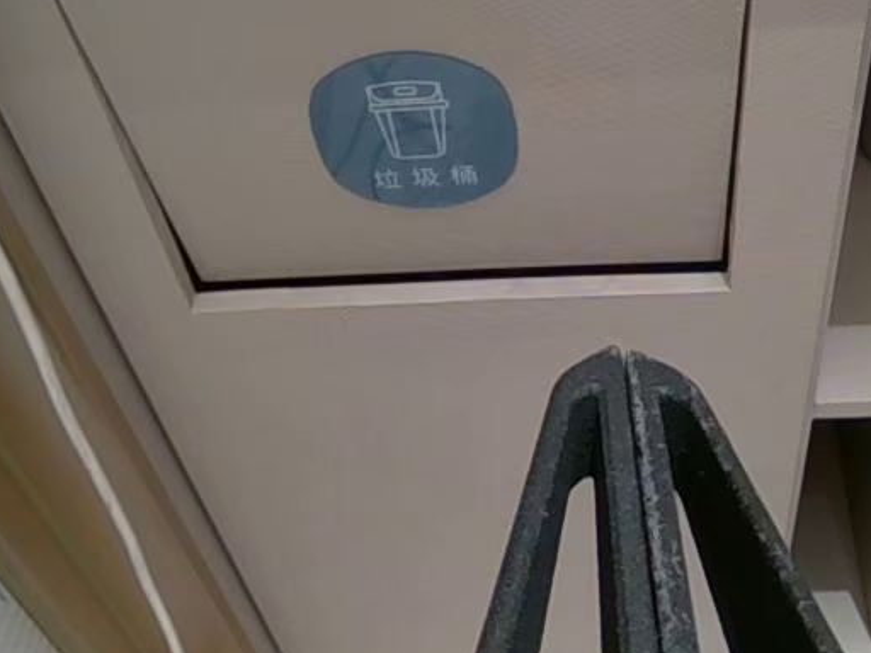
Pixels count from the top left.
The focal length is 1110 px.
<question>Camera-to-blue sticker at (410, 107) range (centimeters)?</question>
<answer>About 53.2 centimeters.</answer>
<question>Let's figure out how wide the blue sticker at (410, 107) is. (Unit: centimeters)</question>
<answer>About 10.0 centimeters.</answer>
